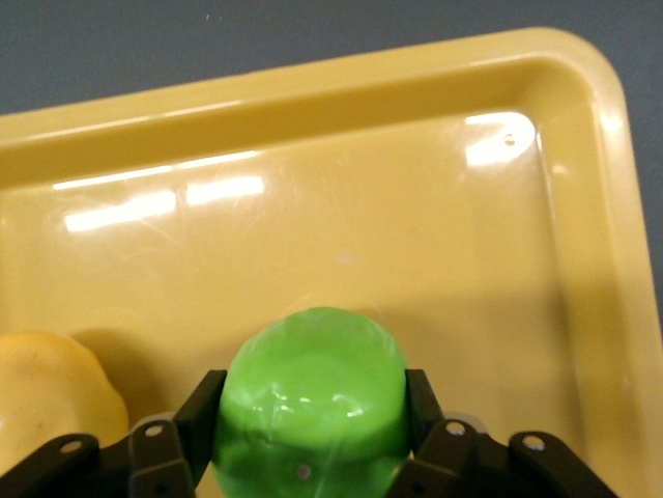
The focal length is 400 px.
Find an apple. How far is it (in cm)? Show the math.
Location: (310, 400)
Opposite edges: (220, 402), (406, 402)
Size in pixels = 406 - 220 = 186 px
Real size ≈ 6.1 cm
Distance = focal length * real size / size in pixels = 400 * 6.1 / 186 = 13.1 cm
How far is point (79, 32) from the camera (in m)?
0.197
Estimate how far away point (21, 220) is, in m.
0.195
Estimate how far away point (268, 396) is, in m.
0.123
